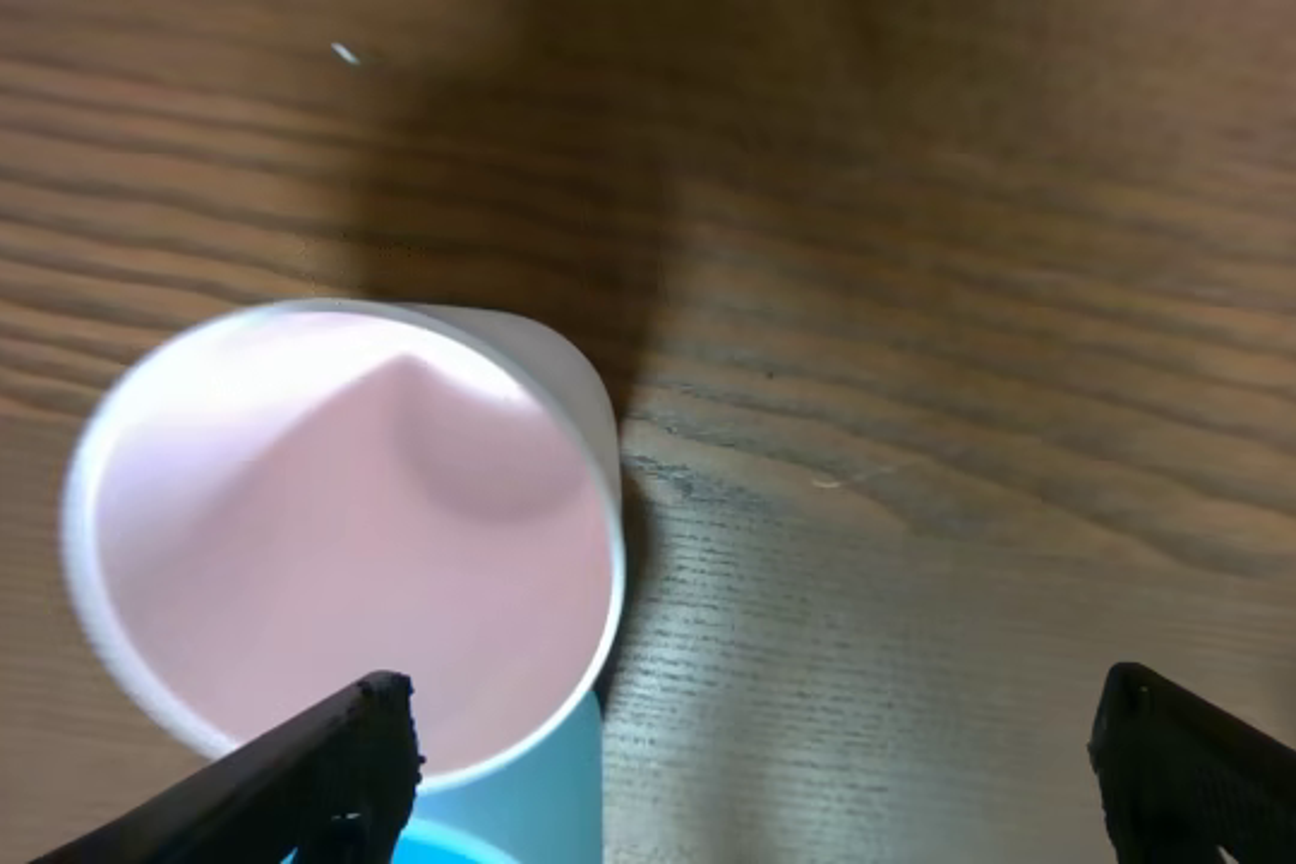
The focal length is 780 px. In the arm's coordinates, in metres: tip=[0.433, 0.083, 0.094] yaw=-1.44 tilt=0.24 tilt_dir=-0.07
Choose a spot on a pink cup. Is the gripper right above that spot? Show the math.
Pink cup: pixel (246, 507)
Going straight down, the gripper lands at: (715, 474)
Error right in the picture ~ -0.082 m
Error up in the picture ~ 0.012 m (as if seen from straight overhead; perspective puts the point's pixel below the landing spot)
Picture right, in the arm's axes = (cos(yaw), sin(yaw)) = (cos(-1.44), sin(-1.44)) = (0.130, -0.991)
Picture up, in the arm's axes = (-sin(yaw), cos(yaw)) = (0.991, 0.130)
Move = error right * picture right + error up * picture up = -0.082 * (0.130, -0.991) + 0.012 * (0.991, 0.130) = (0.001, 0.083) m
New position = tip + move = (0.433, 0.083) + (0.001, 0.083) = (0.434, 0.166) m
Distance to move = sqrt(0.001**2 + 0.083**2) = 0.083 m
Lined up (within 0.02 m)? 0.083 >= 0.02, so no
